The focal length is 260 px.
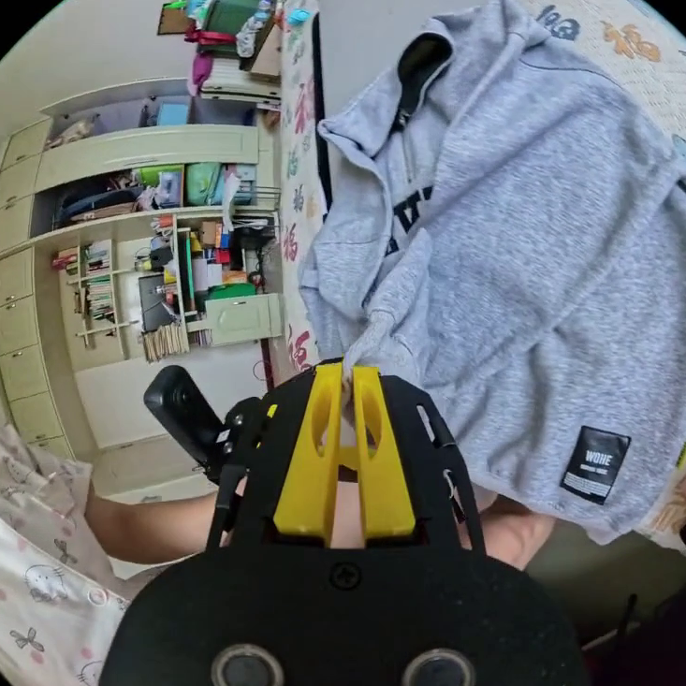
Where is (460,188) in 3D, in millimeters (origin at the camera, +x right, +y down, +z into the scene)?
(132, -180, 258)

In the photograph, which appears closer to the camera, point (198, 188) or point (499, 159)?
point (499, 159)

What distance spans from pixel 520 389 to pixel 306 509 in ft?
0.947

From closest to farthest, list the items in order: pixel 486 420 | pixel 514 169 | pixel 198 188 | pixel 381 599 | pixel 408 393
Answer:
pixel 381 599 < pixel 408 393 < pixel 514 169 < pixel 486 420 < pixel 198 188

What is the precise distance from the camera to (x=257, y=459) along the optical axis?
0.236 feet

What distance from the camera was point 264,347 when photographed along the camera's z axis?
311.2cm

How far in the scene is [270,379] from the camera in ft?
10.502

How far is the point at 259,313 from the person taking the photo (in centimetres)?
247.1

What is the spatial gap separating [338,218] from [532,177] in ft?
1.201

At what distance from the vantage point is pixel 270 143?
228.4 centimetres

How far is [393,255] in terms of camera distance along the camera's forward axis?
345 mm

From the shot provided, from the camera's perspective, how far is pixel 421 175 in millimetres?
323

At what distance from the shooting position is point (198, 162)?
2036 millimetres

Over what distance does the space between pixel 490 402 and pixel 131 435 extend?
3.618 m

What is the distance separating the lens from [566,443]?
20.6cm

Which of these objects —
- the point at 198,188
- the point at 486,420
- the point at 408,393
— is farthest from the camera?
the point at 198,188

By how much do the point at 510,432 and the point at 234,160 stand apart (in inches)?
118.85

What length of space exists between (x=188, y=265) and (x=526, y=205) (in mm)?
2699

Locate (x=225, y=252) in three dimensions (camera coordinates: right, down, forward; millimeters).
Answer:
(-1217, -958, 2511)

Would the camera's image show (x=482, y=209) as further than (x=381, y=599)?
Yes

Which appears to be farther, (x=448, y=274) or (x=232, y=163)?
(x=232, y=163)

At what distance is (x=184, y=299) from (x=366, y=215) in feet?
7.897

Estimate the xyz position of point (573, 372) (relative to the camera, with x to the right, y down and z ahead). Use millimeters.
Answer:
(232, 23, 202)
